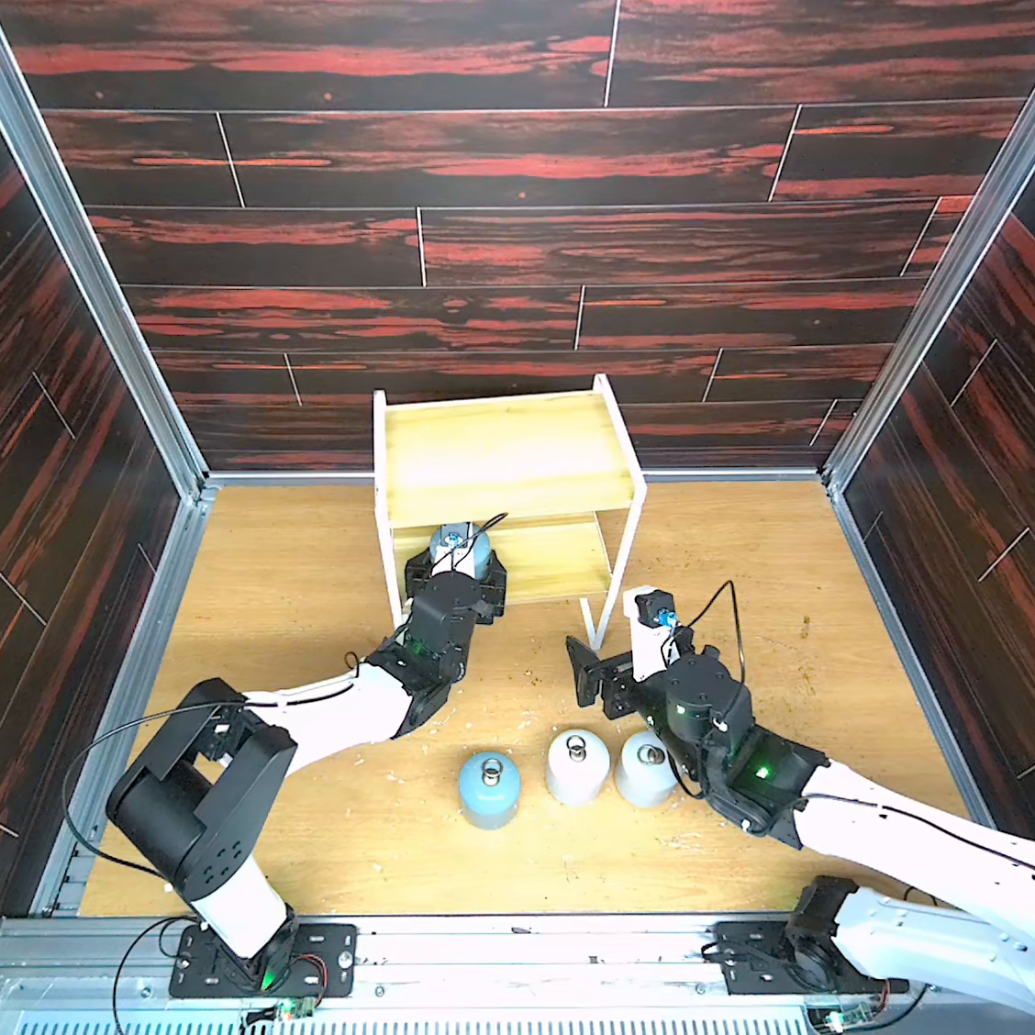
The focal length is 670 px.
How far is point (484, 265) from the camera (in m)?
0.930
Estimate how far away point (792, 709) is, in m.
0.944
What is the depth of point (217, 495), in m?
1.215
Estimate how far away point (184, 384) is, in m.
1.099
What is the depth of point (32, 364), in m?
0.833
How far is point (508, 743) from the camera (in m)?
0.915
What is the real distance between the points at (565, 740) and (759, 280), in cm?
69.2
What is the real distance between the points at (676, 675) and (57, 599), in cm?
78.8
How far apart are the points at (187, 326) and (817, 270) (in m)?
0.918
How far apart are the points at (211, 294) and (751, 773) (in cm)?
92.6
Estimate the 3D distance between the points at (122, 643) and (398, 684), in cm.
61.6
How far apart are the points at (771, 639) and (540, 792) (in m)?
0.429
